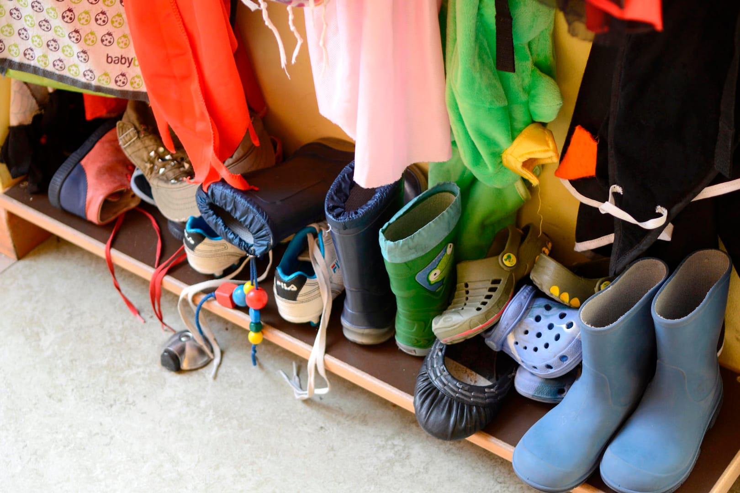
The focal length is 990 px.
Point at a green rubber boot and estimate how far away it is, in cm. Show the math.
Pixel: (421, 262)
Edge pixels: (410, 354), (433, 187)
Apparent size = sqrt((433 - 410)**2 + (354 - 187)**2) = 169 px
True size ~ 17.4 cm
Depth = focal length * true size / apparent size = 990 * 17.4 / 169 = 101.9 cm
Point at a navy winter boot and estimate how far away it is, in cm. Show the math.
Pixel: (362, 254)
Edge pixels: (354, 163), (370, 343)
Apparent size = sqrt((370 - 354)**2 + (343 - 163)**2) = 181 px
True size ~ 19.3 cm
Depth = focal length * true size / apparent size = 990 * 19.3 / 181 = 105.6 cm
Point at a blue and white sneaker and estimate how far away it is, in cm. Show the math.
Pixel: (305, 276)
Edge pixels: (296, 323), (319, 222)
Apparent size = sqrt((319 - 296)**2 + (323 - 222)**2) = 104 px
True size ~ 11.7 cm
Depth = focal length * true size / apparent size = 990 * 11.7 / 104 = 111.4 cm
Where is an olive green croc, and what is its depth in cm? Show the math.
Pixel: (489, 283)
Edge pixels: (441, 341), (536, 228)
Apparent size = sqrt((536 - 441)**2 + (341 - 228)**2) = 148 px
True size ~ 15.4 cm
Depth = focal length * true size / apparent size = 990 * 15.4 / 148 = 103.0 cm
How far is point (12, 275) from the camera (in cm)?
136.6
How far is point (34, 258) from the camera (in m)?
1.396
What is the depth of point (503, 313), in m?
1.029
